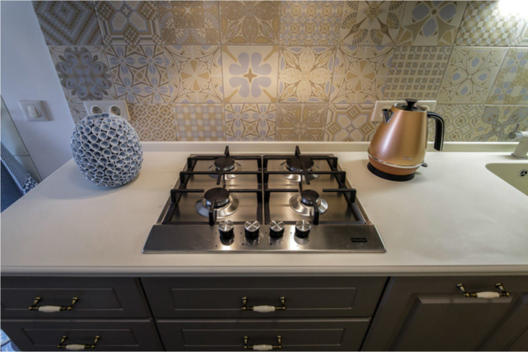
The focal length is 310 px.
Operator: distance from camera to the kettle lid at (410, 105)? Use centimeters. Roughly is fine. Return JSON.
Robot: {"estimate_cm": 92}
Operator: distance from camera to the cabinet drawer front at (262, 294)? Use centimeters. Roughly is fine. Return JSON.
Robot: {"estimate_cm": 78}
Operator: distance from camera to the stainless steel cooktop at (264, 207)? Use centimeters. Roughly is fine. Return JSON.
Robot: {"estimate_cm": 87}
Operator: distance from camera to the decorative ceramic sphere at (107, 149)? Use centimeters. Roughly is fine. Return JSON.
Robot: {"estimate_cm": 86}
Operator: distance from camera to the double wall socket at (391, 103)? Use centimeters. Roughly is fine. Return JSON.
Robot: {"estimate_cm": 110}
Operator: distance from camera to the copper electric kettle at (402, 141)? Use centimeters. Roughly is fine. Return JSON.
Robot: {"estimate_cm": 92}
